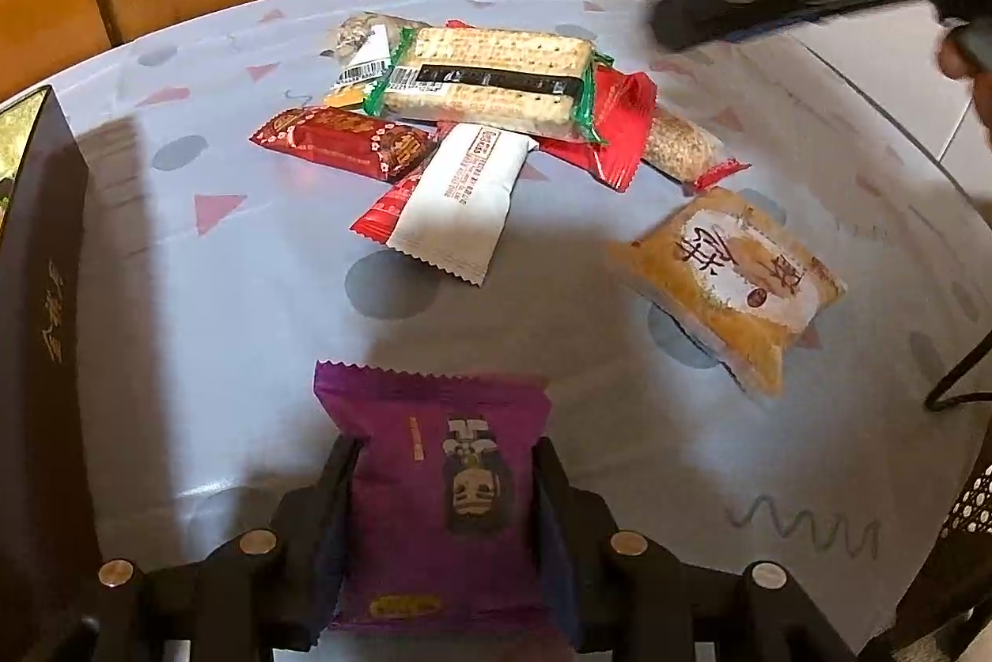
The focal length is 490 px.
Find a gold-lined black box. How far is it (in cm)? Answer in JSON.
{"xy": [26, 321], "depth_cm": 10.1}
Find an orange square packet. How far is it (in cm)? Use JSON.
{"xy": [730, 282], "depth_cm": 13.2}
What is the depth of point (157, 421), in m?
0.13
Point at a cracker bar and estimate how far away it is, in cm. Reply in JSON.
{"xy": [493, 80], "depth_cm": 18.6}
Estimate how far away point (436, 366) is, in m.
0.14
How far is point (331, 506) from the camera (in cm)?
8.6
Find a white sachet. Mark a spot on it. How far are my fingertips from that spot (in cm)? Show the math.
Where the fingertips would meet: pixel (441, 447), depth ≈ 13.1 cm
White sachet: pixel (461, 199), depth ≈ 16.9 cm
Ahead = object depth - fingertip depth = 16.9 - 13.1 = 3.8 cm
Right of the fingertips ≈ 0.7 cm
Down from the fingertips ≈ -7.8 cm
Straight-line distance = √(ahead² + right² + down²) = √(3.8² + 0.7² + (-7.8)²) = 8.7 cm
